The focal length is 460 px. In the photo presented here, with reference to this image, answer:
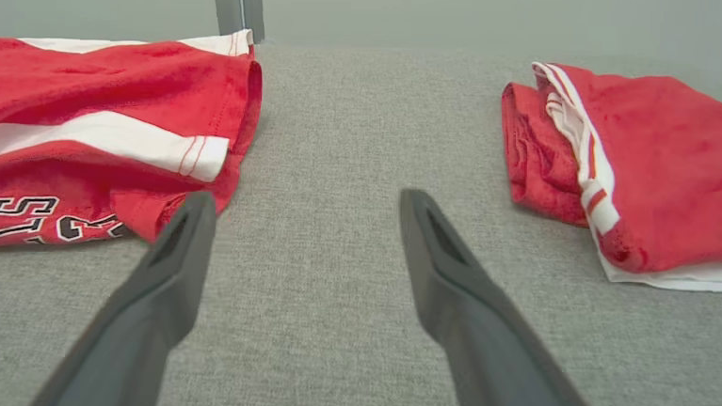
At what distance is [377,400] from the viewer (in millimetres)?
175

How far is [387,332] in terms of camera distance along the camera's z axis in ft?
0.635

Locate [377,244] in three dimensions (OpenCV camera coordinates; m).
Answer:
(0.008, 0.020, 0.224)

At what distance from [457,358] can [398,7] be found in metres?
0.687

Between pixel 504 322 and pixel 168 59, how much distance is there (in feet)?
0.804

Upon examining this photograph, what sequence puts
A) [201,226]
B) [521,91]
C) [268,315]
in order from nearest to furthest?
[201,226], [268,315], [521,91]

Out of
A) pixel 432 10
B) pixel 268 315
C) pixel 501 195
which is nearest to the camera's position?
pixel 268 315

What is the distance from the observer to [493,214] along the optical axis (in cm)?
24.6

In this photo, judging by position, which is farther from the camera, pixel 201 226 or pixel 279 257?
pixel 279 257

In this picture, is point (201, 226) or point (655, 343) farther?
point (655, 343)

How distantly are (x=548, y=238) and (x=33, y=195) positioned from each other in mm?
245

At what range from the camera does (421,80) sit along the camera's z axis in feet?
1.166

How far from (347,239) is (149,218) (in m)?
0.093

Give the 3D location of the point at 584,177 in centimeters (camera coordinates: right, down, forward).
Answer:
(10.6, -1.3, 24.0)

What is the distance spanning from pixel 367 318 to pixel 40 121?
0.199 metres

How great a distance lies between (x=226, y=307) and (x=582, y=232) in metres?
0.172

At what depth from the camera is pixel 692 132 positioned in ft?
0.931

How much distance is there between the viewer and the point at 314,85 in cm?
33.7

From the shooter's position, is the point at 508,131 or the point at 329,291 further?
the point at 508,131

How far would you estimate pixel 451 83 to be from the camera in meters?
0.351

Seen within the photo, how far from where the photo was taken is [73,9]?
664 millimetres

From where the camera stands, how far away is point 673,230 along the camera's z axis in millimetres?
223

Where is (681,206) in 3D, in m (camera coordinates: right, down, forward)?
(0.144, 0.001, 0.232)
